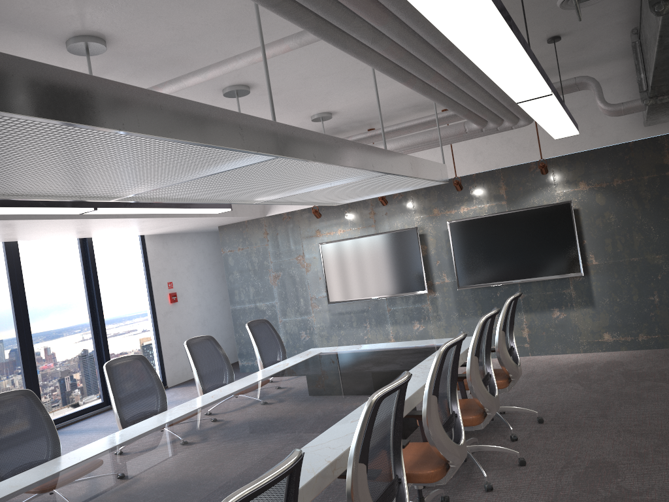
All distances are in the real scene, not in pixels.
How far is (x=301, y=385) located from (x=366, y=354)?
3.62 feet

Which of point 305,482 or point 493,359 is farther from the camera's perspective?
point 493,359

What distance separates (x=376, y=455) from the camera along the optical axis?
2554mm

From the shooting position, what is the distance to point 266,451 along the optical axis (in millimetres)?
3058

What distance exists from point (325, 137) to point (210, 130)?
3.80ft

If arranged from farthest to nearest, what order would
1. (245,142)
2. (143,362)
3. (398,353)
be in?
(398,353) → (143,362) → (245,142)

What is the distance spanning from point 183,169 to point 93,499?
1.72m

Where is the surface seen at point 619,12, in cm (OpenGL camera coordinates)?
(237, 198, -483)

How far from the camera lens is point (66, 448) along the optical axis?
668 centimetres

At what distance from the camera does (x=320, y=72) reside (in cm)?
516

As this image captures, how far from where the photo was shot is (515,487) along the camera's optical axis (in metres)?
3.87

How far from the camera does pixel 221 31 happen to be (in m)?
3.96

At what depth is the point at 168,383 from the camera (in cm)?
959

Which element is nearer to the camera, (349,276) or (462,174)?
(462,174)

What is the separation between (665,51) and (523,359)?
4.75 m

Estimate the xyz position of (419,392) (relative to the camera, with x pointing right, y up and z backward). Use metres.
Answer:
(0.57, -0.94, -3.86)

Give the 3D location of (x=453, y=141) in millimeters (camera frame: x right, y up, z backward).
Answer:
(1369, 1263, -6687)

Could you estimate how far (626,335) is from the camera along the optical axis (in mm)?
7173

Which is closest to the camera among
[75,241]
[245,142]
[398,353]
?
[245,142]

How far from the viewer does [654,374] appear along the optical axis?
597 centimetres

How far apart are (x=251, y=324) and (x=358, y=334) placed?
3020mm

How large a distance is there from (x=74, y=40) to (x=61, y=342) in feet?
18.1

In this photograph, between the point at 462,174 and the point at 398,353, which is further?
the point at 462,174
